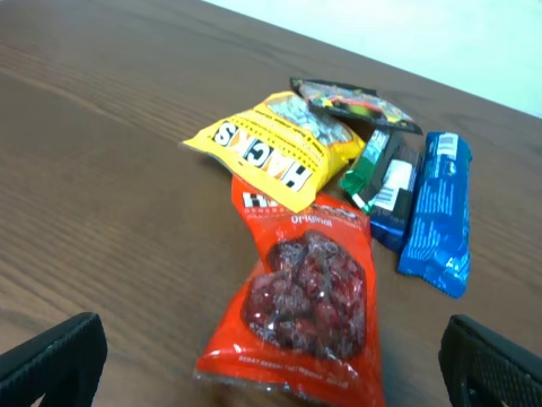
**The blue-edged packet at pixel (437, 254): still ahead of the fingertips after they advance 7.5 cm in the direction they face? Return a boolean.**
True

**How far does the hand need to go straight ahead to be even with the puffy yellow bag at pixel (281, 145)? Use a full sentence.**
In the gripper's forward direction, the gap from the tips to the puffy yellow bag at pixel (281, 145) measures 20.9 cm.

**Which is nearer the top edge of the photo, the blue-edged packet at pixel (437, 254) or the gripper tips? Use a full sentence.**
The blue-edged packet at pixel (437, 254) is nearer the top of the photo than the gripper tips.

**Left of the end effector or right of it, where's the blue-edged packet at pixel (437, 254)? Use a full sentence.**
Compared with the jaws, the blue-edged packet at pixel (437, 254) is off to the right.

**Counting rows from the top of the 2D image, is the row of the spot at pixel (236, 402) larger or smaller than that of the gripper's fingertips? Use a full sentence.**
The row number is larger for the spot at pixel (236, 402).

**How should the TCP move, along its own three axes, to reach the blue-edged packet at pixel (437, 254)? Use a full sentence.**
Measured from the fingertips in the gripper's frame, the blue-edged packet at pixel (437, 254) lies 12.6 cm to the right, 8.2 cm down and 15.9 cm forward.

